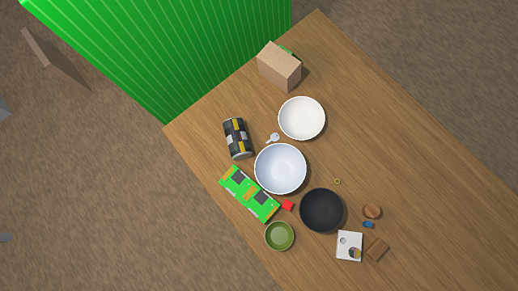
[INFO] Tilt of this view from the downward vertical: 16°
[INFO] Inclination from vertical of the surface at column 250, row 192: 90°
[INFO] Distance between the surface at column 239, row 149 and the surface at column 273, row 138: 0.127 m
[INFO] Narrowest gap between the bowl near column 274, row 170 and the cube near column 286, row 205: 0.020 m
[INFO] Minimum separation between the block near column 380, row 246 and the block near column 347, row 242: 0.011 m
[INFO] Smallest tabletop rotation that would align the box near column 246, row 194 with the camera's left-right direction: 42°
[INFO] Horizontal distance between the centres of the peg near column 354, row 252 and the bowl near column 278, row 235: 0.209 m
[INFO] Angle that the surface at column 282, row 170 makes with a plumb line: 90°
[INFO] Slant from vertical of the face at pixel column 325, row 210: 89°
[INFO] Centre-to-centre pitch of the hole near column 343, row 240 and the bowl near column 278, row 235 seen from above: 0.178 m
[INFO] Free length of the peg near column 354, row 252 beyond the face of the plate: 0.017 m
